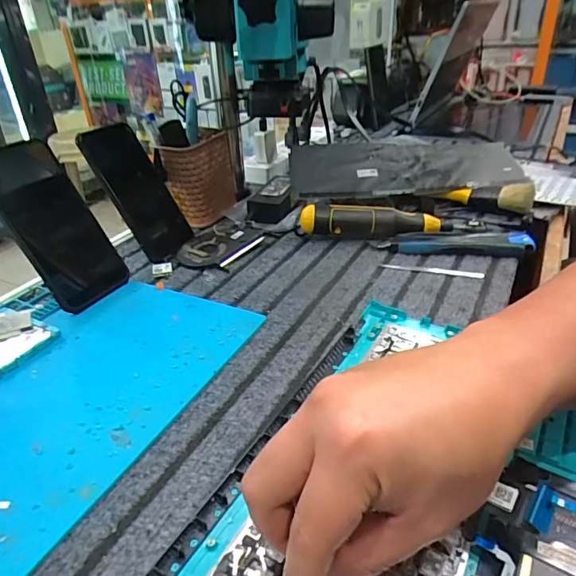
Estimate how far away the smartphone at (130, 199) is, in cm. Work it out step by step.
Edges: (94, 128), (174, 256)
Real size across the view ≈ 17.9 cm
Size in the image = √((174 − 94)² + (256 − 128)²) = 151 px
Focal length ≈ 470 px
Depth = focal length × real size ÷ size in the image = 470 × 17.9 ÷ 151 = 55.7 cm
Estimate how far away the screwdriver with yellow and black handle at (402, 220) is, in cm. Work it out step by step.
Edges: (299, 219), (484, 228)
Real size across the view ≈ 21.9 cm
Size in the image = √((484 − 299)² + (228 − 219)²) = 185 px
Depth = focal length × real size ÷ size in the image = 470 × 21.9 ÷ 185 = 55.6 cm
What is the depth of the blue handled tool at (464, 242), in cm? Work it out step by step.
Edges: (374, 244), (535, 243)
Real size across the view ≈ 18.1 cm
Size in the image = √((535 − 374)² + (244 − 243)²) = 161 px
Depth = focal length × real size ÷ size in the image = 470 × 18.1 ÷ 161 = 52.8 cm
